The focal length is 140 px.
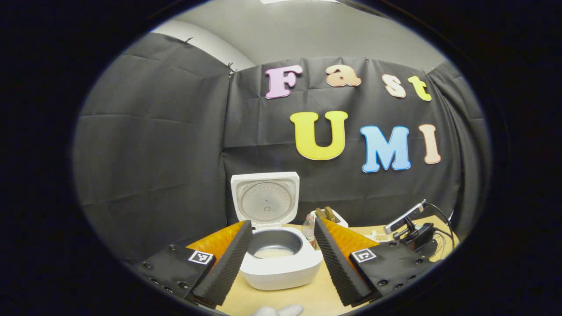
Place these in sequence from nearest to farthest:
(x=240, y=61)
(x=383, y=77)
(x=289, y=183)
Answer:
(x=289, y=183) < (x=383, y=77) < (x=240, y=61)

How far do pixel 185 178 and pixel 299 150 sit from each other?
0.735 meters

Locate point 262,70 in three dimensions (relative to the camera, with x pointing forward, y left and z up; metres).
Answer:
(1.002, 0.168, 0.906)

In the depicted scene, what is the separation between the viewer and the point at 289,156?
0.891 metres

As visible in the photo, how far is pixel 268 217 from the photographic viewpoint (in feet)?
1.850

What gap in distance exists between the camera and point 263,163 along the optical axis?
940 mm

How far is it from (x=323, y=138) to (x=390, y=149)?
451 millimetres

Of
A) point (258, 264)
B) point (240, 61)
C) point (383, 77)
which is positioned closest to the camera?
point (258, 264)

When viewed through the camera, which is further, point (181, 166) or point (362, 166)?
point (362, 166)

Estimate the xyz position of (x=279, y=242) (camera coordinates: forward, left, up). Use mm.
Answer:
(537, 12, -434)

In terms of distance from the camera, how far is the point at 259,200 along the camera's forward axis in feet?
1.743

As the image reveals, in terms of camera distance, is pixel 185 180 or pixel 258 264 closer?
pixel 258 264

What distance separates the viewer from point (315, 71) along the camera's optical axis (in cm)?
85.8

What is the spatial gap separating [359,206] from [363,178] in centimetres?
20.9

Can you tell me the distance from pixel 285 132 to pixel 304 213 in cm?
62.5

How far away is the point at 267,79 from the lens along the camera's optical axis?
38.48 inches

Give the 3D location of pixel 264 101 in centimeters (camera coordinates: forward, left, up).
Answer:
(96.1, 12.8, 49.6)

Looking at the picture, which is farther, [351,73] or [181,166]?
[351,73]

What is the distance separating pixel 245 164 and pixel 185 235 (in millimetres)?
714

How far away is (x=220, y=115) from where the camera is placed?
1.008 m

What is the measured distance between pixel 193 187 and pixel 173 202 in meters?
0.188

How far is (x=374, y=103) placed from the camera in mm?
715

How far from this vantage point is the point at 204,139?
859 millimetres
